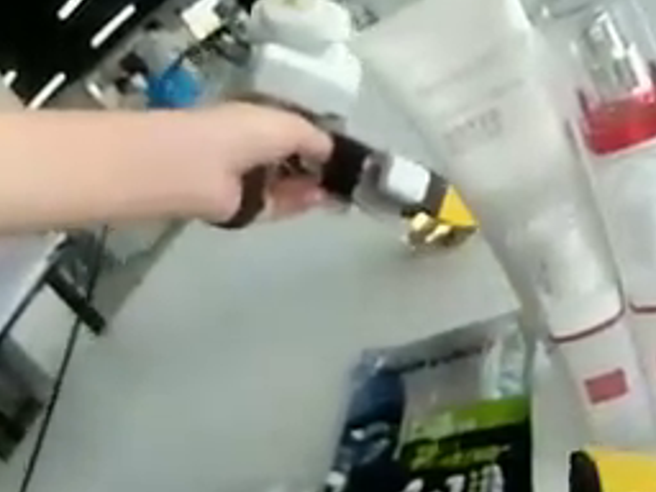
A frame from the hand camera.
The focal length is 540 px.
> how far away is the white tube at pixel <495, 137> from the camera in this shot
Measure in millimetres. Return JSON.
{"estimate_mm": 179}
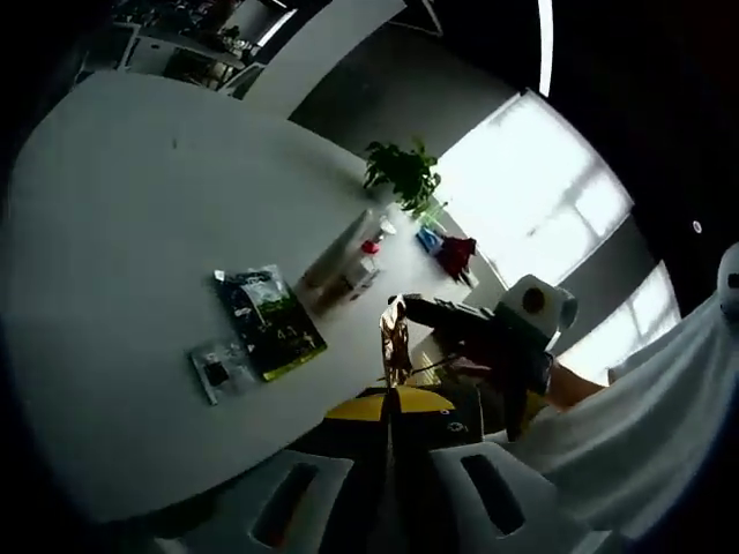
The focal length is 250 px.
> how far away is pixel <483, 192> from the camera in this shot
Measure in millimetres. Return JSON.
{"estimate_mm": 2226}
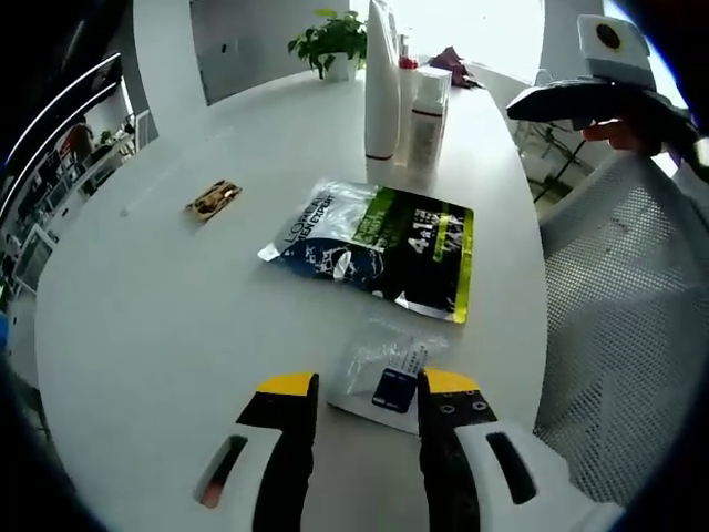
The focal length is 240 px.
> how far away is the dark blue square label at pixel <390, 384> from the camera in this shot
Measure in millimetres. Return JSON.
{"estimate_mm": 123}
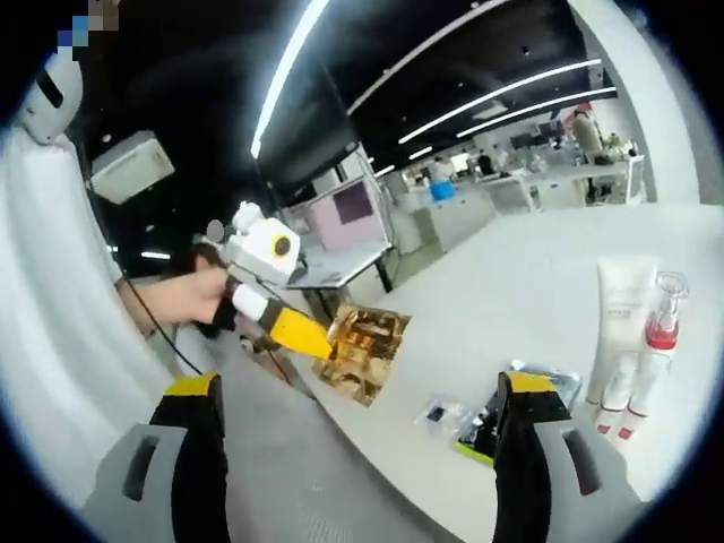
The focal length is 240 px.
> how far away is the gold pouch at pixel <362, 351> from the camera in this shot
Measure in millimetres. Return JSON.
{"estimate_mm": 152}
